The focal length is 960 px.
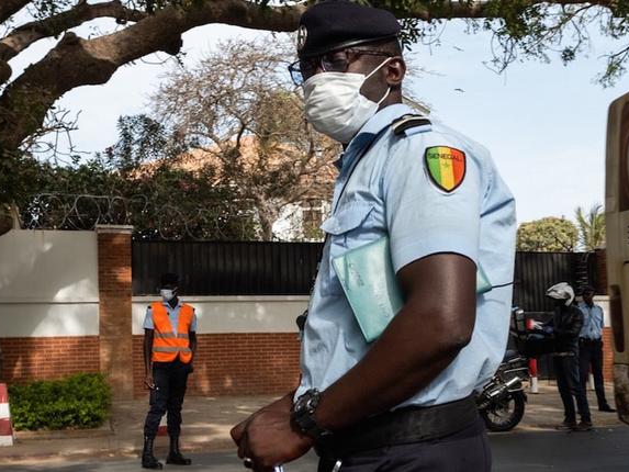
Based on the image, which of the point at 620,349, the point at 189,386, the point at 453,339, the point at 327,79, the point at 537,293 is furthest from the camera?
the point at 537,293

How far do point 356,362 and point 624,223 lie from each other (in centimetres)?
602

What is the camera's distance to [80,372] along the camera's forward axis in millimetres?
14163

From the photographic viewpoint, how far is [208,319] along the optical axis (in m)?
15.7

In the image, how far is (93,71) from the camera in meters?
12.0

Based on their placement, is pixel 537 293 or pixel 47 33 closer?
pixel 47 33

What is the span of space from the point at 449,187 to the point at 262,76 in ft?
71.2

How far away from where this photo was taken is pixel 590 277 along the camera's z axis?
19230 mm

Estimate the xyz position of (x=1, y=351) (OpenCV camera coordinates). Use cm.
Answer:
(-444, 165, 1346)

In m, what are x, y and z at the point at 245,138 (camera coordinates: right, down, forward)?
(-1.83, -2.58, 25.33)

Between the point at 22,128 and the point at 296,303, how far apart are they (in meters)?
6.74

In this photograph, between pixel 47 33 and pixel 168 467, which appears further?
pixel 47 33

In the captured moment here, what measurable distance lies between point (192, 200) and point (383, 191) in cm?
1681

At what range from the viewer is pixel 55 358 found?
14.7 meters

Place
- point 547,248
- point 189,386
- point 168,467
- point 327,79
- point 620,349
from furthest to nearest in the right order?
point 547,248
point 189,386
point 168,467
point 620,349
point 327,79

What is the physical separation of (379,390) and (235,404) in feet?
43.5

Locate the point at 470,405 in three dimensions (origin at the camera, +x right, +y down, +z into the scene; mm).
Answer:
(316, 344, 1954)

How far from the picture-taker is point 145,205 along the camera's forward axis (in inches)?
663

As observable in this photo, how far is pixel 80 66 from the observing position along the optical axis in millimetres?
11906

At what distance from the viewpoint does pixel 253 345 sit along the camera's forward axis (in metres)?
15.9

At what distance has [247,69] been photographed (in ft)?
76.0

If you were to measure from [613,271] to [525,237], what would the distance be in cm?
3466
